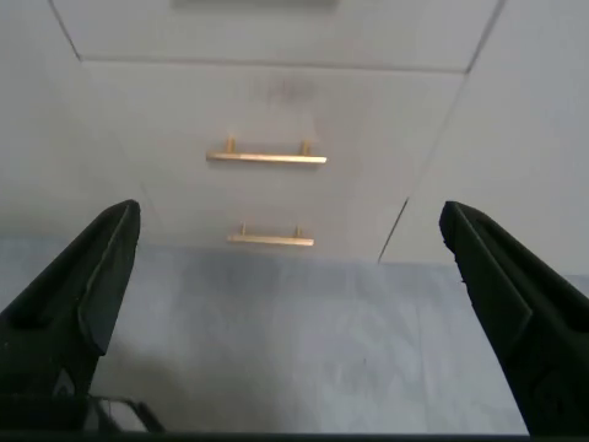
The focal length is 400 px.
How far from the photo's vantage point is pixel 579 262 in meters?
0.752

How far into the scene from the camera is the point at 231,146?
51.1cm

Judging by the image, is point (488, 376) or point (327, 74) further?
point (488, 376)

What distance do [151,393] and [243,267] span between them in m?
0.310

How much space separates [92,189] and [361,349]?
1.910 ft

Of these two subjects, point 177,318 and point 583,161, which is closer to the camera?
point 583,161

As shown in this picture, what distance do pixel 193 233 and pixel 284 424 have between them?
403 mm

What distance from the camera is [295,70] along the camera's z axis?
0.410 metres

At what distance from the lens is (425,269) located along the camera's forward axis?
2.854ft

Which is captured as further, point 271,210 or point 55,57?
point 271,210

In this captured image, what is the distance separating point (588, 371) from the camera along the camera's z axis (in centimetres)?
7.3

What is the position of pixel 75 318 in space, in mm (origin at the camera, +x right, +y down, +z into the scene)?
(-45, 20, 78)

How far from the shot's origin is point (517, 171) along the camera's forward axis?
536 millimetres

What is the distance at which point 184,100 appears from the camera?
451 mm

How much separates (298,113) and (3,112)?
36.9cm

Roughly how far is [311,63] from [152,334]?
64.3cm

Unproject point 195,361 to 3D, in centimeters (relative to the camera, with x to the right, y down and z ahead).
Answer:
(-20.0, 28.4, 79.5)

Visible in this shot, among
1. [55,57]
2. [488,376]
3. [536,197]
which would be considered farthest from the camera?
[488,376]

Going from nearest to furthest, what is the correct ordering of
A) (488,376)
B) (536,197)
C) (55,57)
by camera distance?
1. (55,57)
2. (536,197)
3. (488,376)

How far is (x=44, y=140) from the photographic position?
51.5cm

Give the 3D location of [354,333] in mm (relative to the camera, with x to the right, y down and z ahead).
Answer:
(118, 227, 822)

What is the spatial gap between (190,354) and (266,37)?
640mm

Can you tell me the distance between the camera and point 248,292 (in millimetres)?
843
